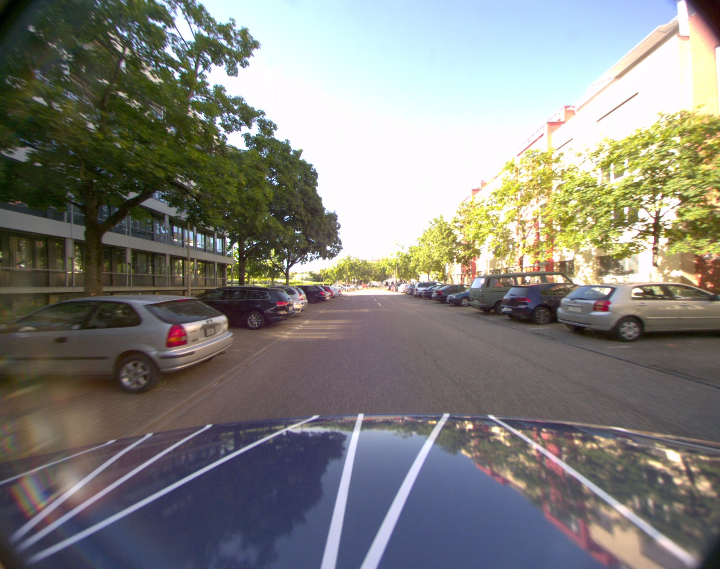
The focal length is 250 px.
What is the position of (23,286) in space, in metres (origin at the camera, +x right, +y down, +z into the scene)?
(-18.53, -0.04, 13.87)

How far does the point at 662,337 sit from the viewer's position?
6.13 metres

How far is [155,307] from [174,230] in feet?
102

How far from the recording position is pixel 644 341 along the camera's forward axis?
6.62 metres

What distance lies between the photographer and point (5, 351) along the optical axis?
3476 millimetres

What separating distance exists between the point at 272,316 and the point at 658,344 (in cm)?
1076

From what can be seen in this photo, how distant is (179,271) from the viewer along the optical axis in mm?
25950

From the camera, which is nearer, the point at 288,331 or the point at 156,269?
the point at 288,331

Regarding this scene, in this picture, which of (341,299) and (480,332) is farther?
(341,299)

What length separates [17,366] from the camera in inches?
137

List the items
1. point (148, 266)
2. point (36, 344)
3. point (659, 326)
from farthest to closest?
point (148, 266) > point (659, 326) > point (36, 344)

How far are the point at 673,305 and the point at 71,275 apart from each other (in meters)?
28.2

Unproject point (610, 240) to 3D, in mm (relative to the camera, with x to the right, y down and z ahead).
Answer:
(11380, -2152, 11560)

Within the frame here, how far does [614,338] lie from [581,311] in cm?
90

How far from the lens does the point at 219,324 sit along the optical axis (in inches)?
189

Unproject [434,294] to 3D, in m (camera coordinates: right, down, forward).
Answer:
(5.64, 0.56, 19.40)

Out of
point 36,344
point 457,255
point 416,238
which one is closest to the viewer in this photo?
point 36,344

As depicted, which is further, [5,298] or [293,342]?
[5,298]

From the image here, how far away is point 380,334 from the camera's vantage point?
8.27 metres

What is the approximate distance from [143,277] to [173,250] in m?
3.34

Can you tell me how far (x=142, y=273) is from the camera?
2136 cm

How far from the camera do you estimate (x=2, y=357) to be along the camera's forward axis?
11.4 feet

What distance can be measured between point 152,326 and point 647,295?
35.6 feet
